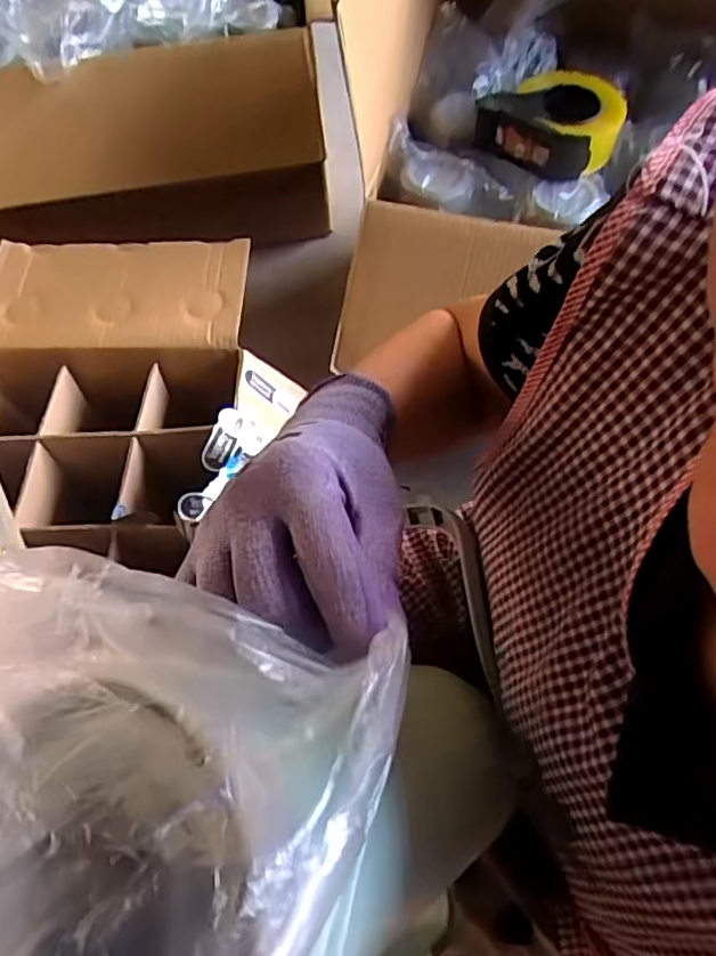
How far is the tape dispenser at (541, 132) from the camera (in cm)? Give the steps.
Opposite edges: (475, 123), (625, 122)
Real size ≈ 19.3 cm
Size in pixels = sqrt((625 - 475)^2 + (123 - 122)^2) = 150 px
Focal length ≈ 650 px
Distance = focal length * real size / size in pixels = 650 * 19.3 / 150 = 83.6 cm
